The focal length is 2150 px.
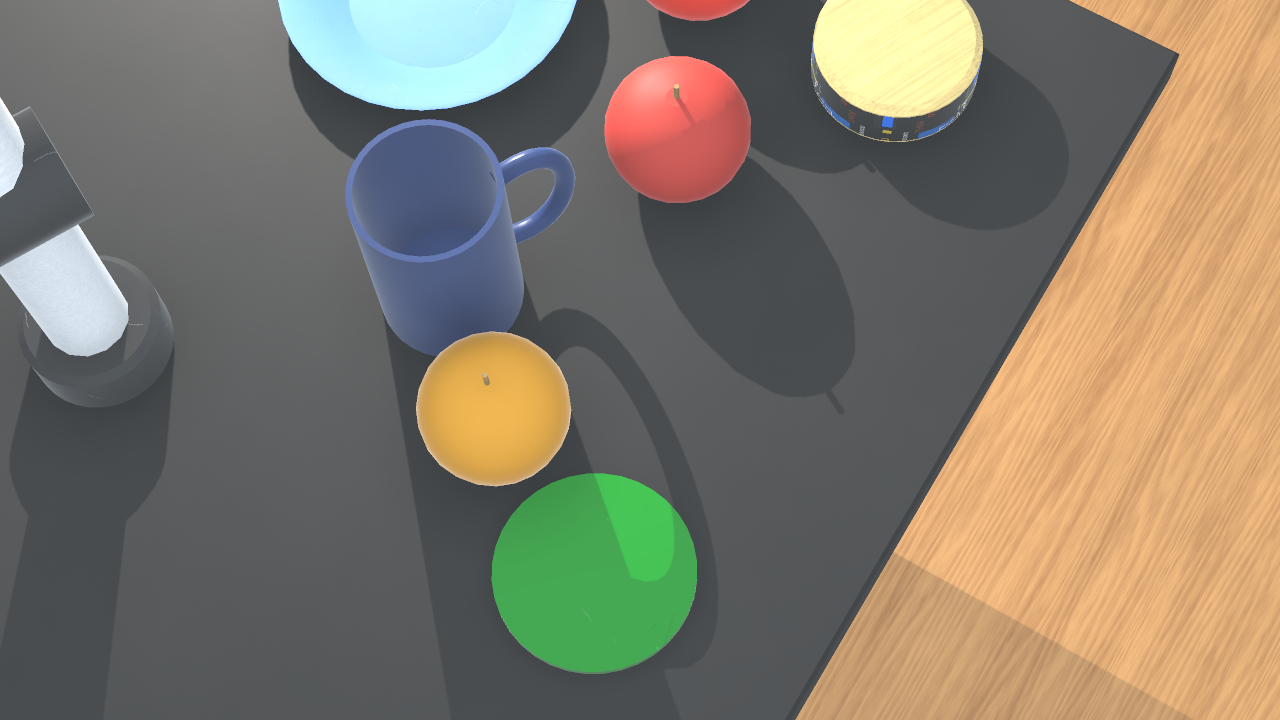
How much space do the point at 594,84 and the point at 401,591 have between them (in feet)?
0.932

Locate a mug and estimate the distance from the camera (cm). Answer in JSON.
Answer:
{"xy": [438, 212], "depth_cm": 105.9}

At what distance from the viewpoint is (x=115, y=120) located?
1.109 meters

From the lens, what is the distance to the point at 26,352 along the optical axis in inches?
40.39

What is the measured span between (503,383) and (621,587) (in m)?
0.113

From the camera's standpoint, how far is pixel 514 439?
977 mm

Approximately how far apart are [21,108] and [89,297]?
7.23 inches

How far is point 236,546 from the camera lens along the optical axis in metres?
1.021

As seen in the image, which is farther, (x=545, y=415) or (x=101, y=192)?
(x=101, y=192)

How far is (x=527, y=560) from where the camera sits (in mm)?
1010

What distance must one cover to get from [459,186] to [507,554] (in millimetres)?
178

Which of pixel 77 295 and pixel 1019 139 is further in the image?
pixel 1019 139

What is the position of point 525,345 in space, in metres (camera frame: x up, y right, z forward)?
(0.007, -0.053, 0.995)

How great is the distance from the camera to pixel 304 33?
1.103 meters

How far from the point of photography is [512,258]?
1.012 meters

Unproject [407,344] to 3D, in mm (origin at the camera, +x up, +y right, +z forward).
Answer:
(8, -115, 1057)

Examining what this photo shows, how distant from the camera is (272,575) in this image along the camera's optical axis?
101.5cm
